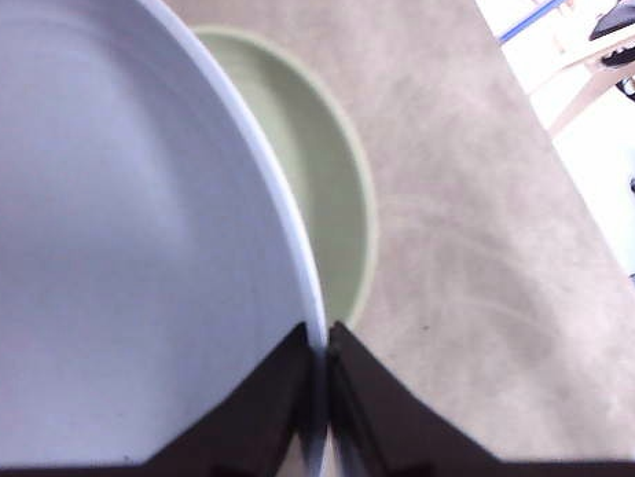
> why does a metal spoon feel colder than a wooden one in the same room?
metal conducts heat away from your hand faster than wood does.
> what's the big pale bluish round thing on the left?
it looks like a plate seen very close up.
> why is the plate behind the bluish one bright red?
it's not red, it's pale green
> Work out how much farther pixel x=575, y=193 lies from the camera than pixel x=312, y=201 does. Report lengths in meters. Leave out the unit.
0.456
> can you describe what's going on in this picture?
a pale bluish plate fills much of the left side, close to the camera, with a light green plate partly hidden behind it. dark gripper fingers are at the plate's edge near the bottom, and everything is above a mottled grey-brown surface. past the surface, in the top right, there's a bright area with a blue strip and some dark items.
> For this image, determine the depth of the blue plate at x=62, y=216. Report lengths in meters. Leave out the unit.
0.162
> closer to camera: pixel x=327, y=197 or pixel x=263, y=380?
pixel x=263, y=380
